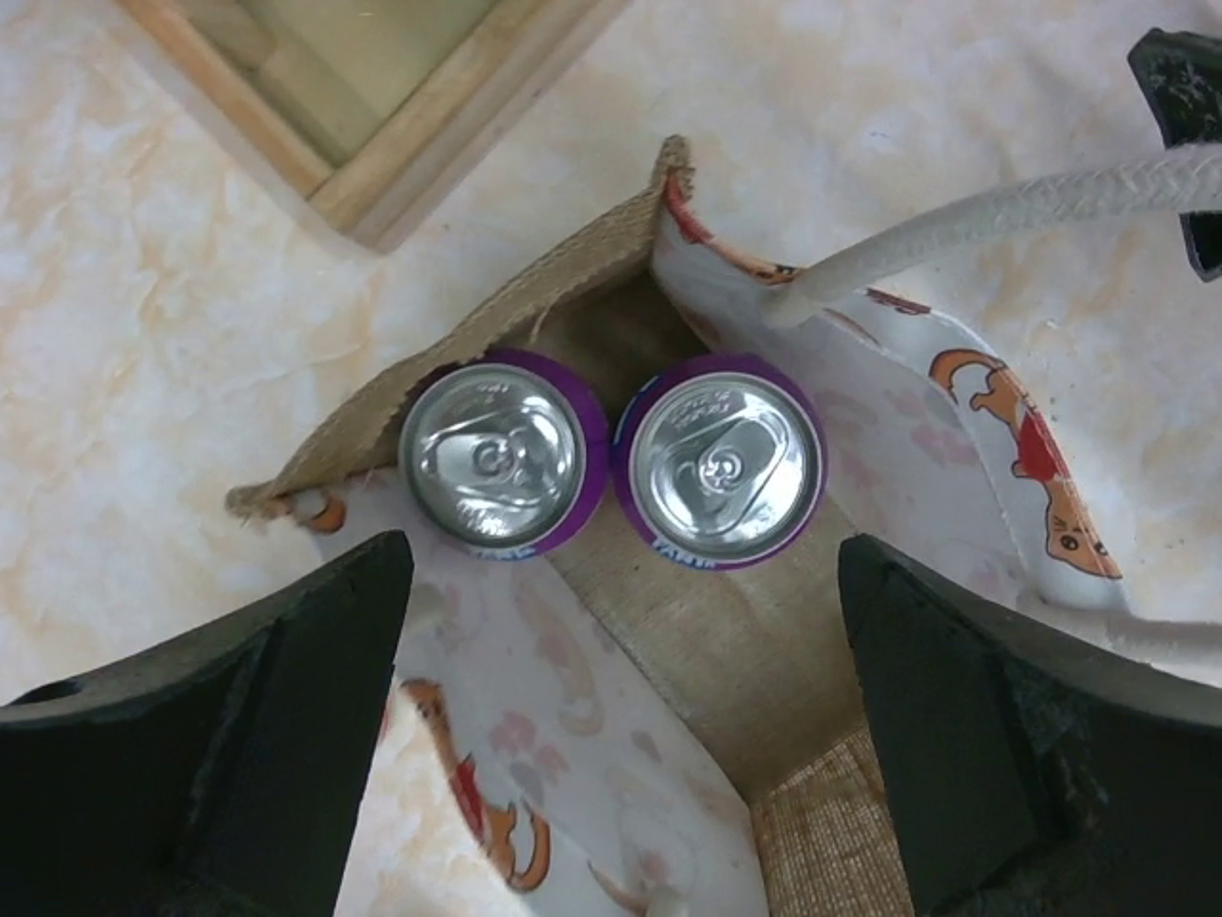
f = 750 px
how wide is the purple can at (718, 449), more than 2.6 centimeters?

yes

which one is more distant the white loop handle or the canvas bag

the canvas bag

